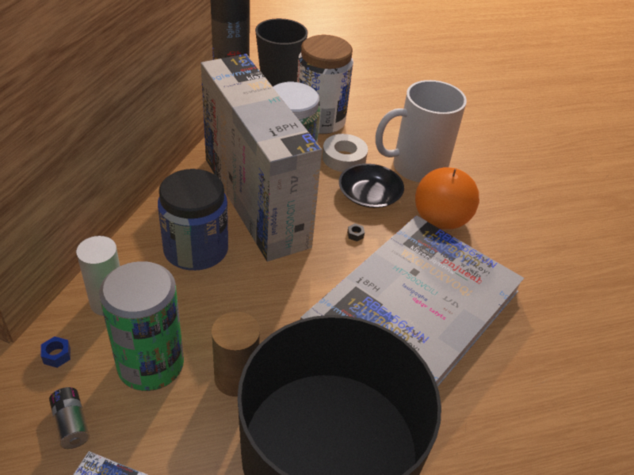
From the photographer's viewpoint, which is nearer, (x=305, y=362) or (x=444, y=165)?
(x=305, y=362)

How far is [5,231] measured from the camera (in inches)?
24.28

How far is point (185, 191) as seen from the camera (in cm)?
72.2

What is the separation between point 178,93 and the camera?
840mm

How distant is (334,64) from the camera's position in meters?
0.894

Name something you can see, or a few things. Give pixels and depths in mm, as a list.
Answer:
- nut [53,346]: 678 mm
- box [261,156]: 705 mm
- book [425,293]: 743 mm
- jar [327,77]: 904 mm

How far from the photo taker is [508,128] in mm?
1023

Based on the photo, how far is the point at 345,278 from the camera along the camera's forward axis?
2.460 feet

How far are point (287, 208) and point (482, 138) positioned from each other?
1.295ft

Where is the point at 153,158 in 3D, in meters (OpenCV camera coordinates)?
(-0.203, -0.098, 0.833)

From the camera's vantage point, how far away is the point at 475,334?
2.320 ft

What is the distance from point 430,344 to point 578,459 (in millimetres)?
174

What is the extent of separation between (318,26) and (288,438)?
2.659 feet

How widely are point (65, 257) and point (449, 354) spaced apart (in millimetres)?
419

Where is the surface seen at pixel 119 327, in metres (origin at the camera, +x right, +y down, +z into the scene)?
(-0.172, 0.078, 0.585)

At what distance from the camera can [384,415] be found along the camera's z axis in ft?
2.144

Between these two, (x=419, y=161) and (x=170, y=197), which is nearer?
(x=170, y=197)

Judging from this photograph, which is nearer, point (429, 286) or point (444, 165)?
point (429, 286)
